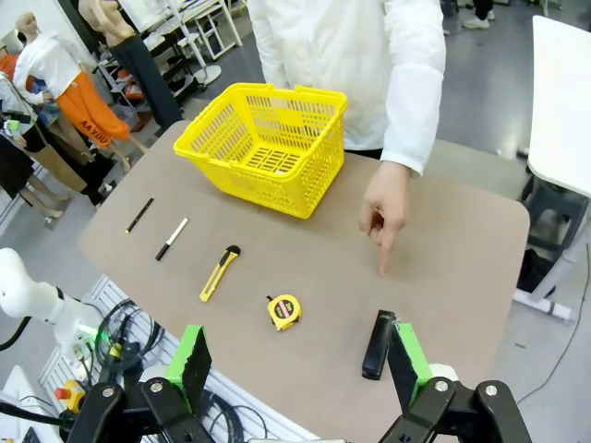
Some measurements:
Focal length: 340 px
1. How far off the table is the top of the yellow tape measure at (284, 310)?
0.9 inches
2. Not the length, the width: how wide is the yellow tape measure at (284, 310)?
2.2 inches
